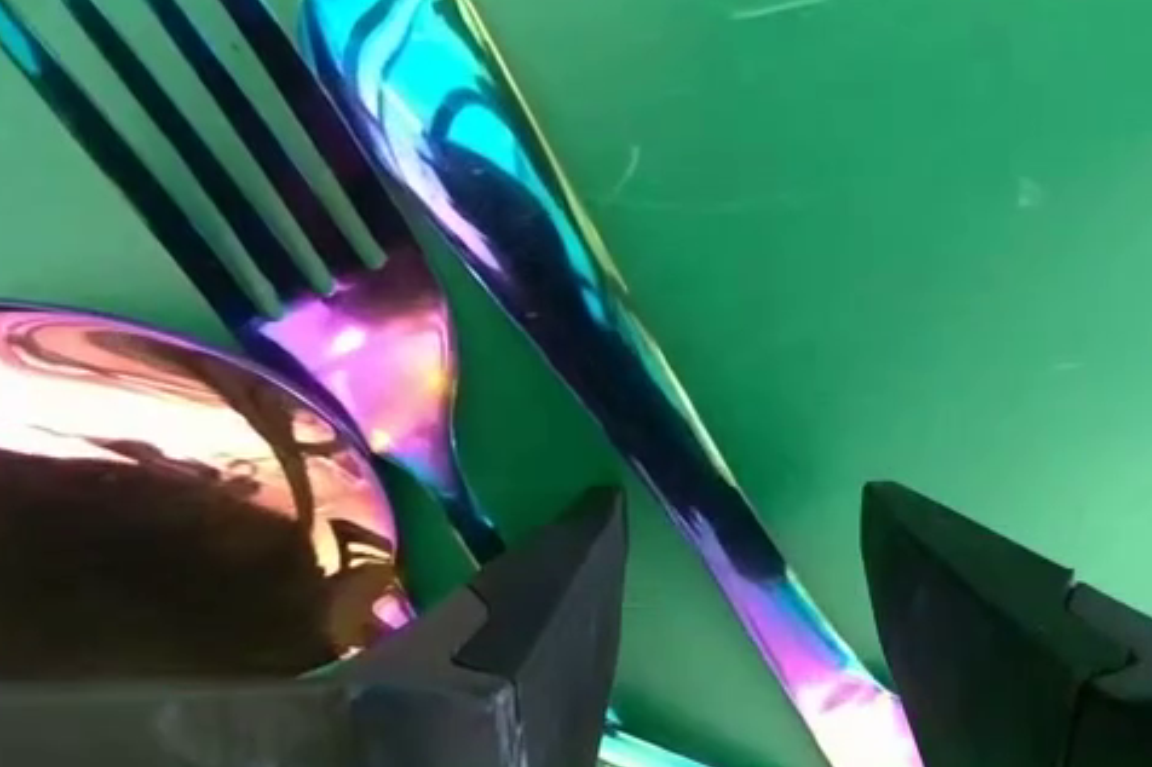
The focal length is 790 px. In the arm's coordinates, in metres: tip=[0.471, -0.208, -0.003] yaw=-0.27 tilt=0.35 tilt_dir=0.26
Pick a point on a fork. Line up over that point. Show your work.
Fork: pixel (352, 332)
Where the gripper would land: (738, 523)
Gap right in the image ≈ -0.049 m
Gap up in the image ≈ 0.029 m
Image right, in the arm's axes = (cos(yaw), sin(yaw)) = (cos(-0.27), sin(-0.27)) = (0.964, -0.267)
Image up, in the arm's axes = (-sin(yaw), cos(yaw)) = (0.267, 0.964)
Move = gap right * image right + gap up * image up = -0.049 * (0.964, -0.267) + 0.029 * (0.267, 0.964) = (-0.039, 0.041) m
Target = tip + move = (0.471, -0.208) + (-0.039, 0.041) = (0.432, -0.167) m
Distance to move = sqrt((-0.039)^2 + 0.041^2) = 0.057 m
Lined up before the move (within 0.02 m)? 0.057 >= 0.02, so no
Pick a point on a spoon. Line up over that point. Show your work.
Spoon: pixel (141, 535)
Where the gripper would land: (738, 523)
Gap right in the image ≈ -0.073 m
Gap up in the image ≈ 0.006 m
Image right, in the arm's axes = (cos(yaw), sin(yaw)) = (cos(-0.27), sin(-0.27)) = (0.964, -0.267)
Image up, in the arm's axes = (-sin(yaw), cos(yaw)) = (0.267, 0.964)
Move = gap right * image right + gap up * image up = -0.073 * (0.964, -0.267) + 0.006 * (0.267, 0.964) = (-0.069, 0.025) m
Target = tip + move = (0.471, -0.208) + (-0.069, 0.025) = (0.402, -0.183) m
Distance to move = sqrt((-0.069)^2 + 0.025^2) = 0.073 m
Lined up before the move (within 0.02 m)? 0.073 >= 0.02, so no
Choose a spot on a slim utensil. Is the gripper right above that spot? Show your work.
Slim utensil: pixel (405, 56)
Where the gripper would land: (738, 523)
Gap right in the image ≈ -0.041 m
Gap up in the image ≈ 0.060 m
Image right, in the arm's axes = (cos(yaw), sin(yaw)) = (cos(-0.27), sin(-0.27)) = (0.964, -0.267)
Image up, in the arm's axes = (-sin(yaw), cos(yaw)) = (0.267, 0.964)
Move = gap right * image right + gap up * image up = -0.041 * (0.964, -0.267) + 0.060 * (0.267, 0.964) = (-0.024, 0.069) m
Target = tip + move = (0.471, -0.208) + (-0.024, 0.069) = (0.447, -0.139) m
Distance to move = sqrt((-0.024)^2 + 0.069^2) = 0.073 m
Lined up (within 0.02 m)? 0.073 >= 0.02, so no
